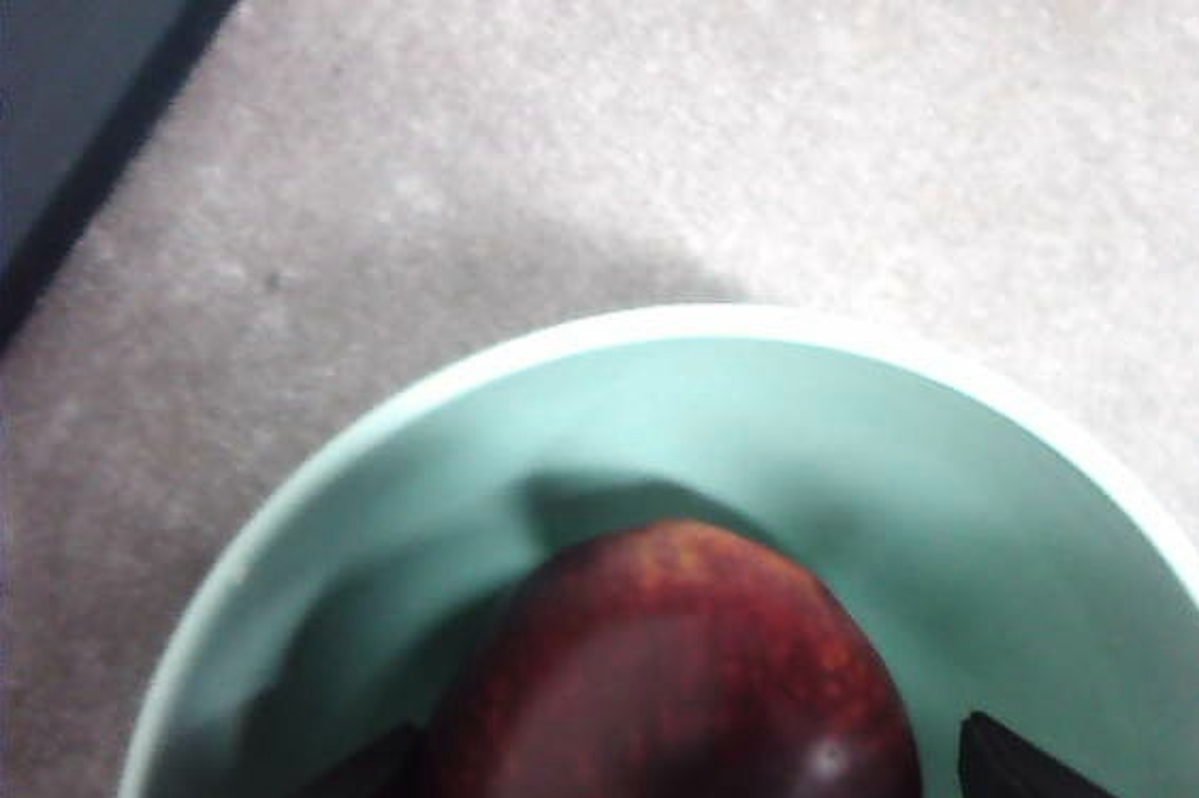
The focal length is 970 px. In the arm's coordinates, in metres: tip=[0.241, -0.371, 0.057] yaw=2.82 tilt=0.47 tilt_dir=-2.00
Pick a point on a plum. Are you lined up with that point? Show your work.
Plum: at (670, 777)
Going straight down, the gripper lands at: (704, 746)
Gap right in the picture: about -0.005 m
Gap up in the picture: about 0.000 m
Picture right, in the arm's axes = (cos(yaw), sin(yaw)) = (cos(2.82), sin(2.82)) = (-0.949, 0.316)
Picture up, in the arm's axes = (-sin(yaw), cos(yaw)) = (-0.316, -0.949)
Move = gap right * picture right + gap up * picture up = -0.005 * (-0.949, 0.316) + 0.000 * (-0.316, -0.949) = (0.005, -0.002) m
Goal = tip + move = (0.241, -0.371) + (0.005, -0.002) = (0.246, -0.373) m
Length of the move = sqrt(0.005^2 + (-0.002)^2) = 0.005 m
Lined up (within 0.02 m)? 0.005 < 0.02, so yes
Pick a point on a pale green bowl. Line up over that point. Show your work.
Pale green bowl: at (702, 325)
Going straight down, the gripper lands at: (704, 746)
Gap right in the picture: about -0.002 m
Gap up in the picture: about 0.046 m
Picture right, in the arm's axes = (cos(yaw), sin(yaw)) = (cos(2.82), sin(2.82)) = (-0.949, 0.316)
Picture up, in the arm's axes = (-sin(yaw), cos(yaw)) = (-0.316, -0.949)
Move = gap right * picture right + gap up * picture up = -0.002 * (-0.949, 0.316) + 0.046 * (-0.316, -0.949) = (-0.013, -0.044) m
Goal = tip + move = (0.241, -0.371) + (-0.013, -0.044) = (0.228, -0.415) m
Length of the move = sqrt((-0.013)^2 + (-0.044)^2) = 0.046 m
Lined up before the move (within 0.02 m)? 0.046 >= 0.02, so no
